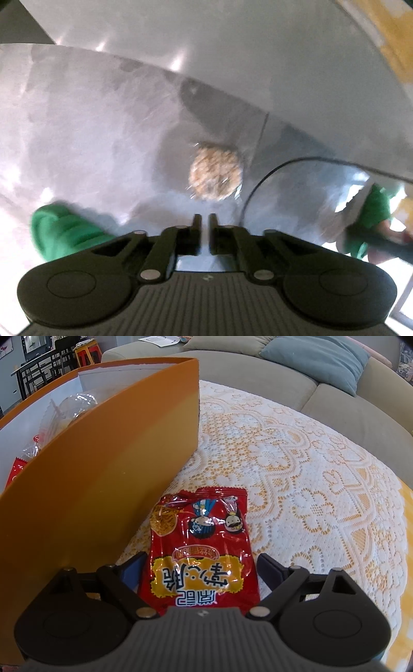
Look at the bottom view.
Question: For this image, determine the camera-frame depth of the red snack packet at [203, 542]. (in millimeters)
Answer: 137

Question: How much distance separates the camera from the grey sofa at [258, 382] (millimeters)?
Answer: 439

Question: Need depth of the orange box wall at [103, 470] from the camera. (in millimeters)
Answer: 102

